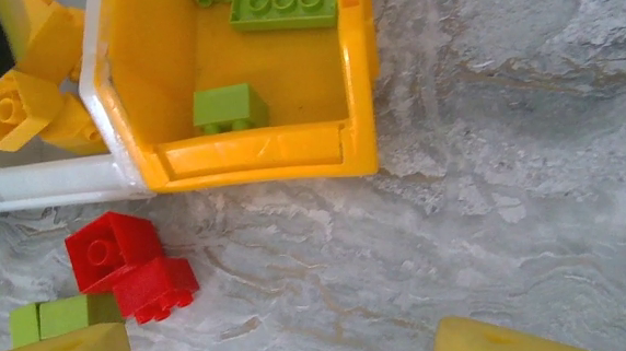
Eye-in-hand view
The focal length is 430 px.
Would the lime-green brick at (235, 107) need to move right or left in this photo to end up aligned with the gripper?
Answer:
right
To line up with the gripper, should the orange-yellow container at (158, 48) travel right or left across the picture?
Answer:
right
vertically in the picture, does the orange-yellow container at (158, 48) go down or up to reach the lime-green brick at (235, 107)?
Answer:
down
